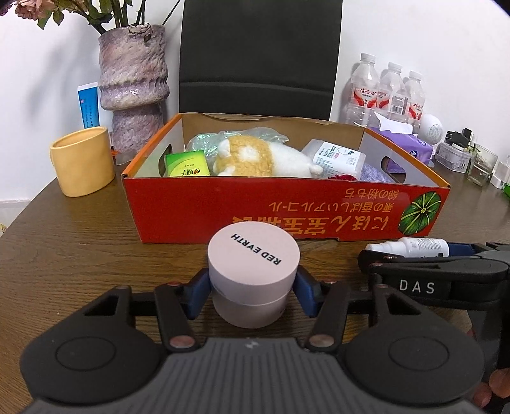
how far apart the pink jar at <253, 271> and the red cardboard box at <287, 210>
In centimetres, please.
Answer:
~8.4cm
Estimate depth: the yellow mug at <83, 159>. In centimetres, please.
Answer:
25.1cm from the camera.
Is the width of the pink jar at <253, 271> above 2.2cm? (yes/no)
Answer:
Yes
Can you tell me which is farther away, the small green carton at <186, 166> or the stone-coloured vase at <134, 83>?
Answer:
Looks like the stone-coloured vase.
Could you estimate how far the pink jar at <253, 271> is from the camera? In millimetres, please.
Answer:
It's about 122mm away.
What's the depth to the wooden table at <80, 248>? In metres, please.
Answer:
The camera is 0.193m from the wooden table at <80, 248>.
